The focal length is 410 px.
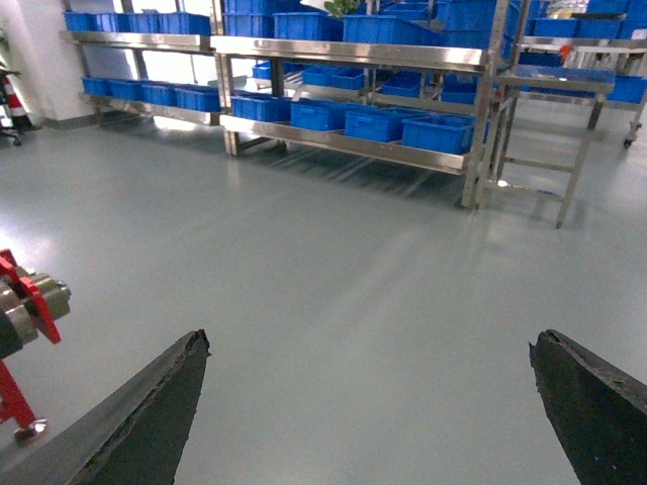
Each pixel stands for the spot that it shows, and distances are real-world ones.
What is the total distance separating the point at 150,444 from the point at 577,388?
85 millimetres

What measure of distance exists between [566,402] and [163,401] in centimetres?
8.3

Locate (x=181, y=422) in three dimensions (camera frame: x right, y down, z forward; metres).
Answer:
(-0.032, 0.036, 0.086)

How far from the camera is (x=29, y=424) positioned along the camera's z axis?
1146 millimetres

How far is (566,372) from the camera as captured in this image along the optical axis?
0.289 ft

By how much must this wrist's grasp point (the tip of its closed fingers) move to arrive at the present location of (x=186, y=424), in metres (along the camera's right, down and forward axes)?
(-0.041, 0.016, -0.011)

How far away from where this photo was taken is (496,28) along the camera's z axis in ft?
6.608

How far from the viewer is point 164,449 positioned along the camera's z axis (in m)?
0.079

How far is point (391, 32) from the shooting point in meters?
2.238

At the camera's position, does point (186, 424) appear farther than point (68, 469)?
Yes

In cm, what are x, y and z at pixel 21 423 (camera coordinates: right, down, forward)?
(-85.4, 47.9, 112.5)

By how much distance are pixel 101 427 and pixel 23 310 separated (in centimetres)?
55.2

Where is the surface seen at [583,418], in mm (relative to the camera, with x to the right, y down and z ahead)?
(52, 34, 83)

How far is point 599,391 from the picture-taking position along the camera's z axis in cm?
8.0

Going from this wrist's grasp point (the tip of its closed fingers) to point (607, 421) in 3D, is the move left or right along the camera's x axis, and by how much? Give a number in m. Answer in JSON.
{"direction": "right", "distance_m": 0.044}

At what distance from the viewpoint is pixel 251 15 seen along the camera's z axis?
2703 millimetres

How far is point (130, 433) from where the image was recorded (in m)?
0.067

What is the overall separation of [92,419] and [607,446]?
0.094 m

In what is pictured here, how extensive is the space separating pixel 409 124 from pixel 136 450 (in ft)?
8.180

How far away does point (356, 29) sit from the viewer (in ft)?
7.783

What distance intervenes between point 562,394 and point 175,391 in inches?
3.23

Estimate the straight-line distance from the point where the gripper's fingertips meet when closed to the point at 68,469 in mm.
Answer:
64
